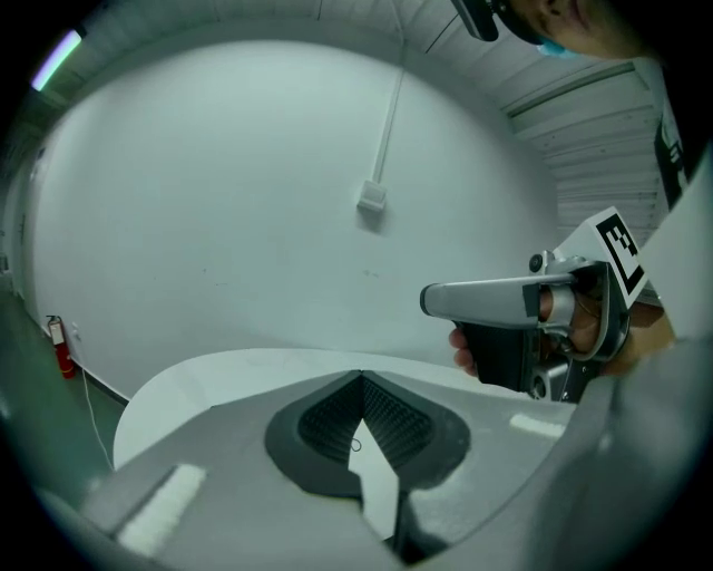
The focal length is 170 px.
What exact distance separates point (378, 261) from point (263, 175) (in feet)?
1.587

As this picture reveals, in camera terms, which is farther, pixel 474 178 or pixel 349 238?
pixel 474 178

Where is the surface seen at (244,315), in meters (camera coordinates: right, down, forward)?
(-0.383, 0.091, 0.500)

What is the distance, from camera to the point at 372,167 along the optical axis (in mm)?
518

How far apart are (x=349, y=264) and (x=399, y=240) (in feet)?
0.679

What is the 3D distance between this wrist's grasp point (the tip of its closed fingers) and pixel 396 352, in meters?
0.626

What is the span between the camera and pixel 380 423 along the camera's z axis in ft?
0.270

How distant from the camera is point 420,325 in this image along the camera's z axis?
683mm

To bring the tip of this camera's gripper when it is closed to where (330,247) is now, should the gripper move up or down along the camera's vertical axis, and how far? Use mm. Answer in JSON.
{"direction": "up", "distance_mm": 188}

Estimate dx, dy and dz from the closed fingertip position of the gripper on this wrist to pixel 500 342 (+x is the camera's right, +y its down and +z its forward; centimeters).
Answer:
(10.8, -0.9, -0.1)

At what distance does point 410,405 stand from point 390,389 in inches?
0.68

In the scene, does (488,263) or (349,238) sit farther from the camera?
(488,263)

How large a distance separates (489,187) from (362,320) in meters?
0.933

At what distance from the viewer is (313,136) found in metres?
0.449

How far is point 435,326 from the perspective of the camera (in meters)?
0.706

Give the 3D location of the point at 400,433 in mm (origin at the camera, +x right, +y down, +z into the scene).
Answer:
(21, 73, 67)

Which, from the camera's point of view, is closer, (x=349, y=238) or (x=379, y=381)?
(x=379, y=381)

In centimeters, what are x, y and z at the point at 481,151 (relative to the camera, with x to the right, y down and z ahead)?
(65.8, -73.1, 62.3)

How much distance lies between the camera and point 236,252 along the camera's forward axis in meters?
0.462

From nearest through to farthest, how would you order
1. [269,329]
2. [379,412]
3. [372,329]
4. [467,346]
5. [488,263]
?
[379,412] < [467,346] < [269,329] < [372,329] < [488,263]

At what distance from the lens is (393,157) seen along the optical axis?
1.735 ft

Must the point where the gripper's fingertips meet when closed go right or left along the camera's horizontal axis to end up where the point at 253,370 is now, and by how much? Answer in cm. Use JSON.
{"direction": "left", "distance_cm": 28.8}

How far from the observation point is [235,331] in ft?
1.639

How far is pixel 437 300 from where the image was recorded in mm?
115

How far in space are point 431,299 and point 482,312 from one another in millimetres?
37

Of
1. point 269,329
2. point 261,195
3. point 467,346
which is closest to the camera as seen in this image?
point 467,346

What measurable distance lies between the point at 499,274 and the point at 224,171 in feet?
4.370
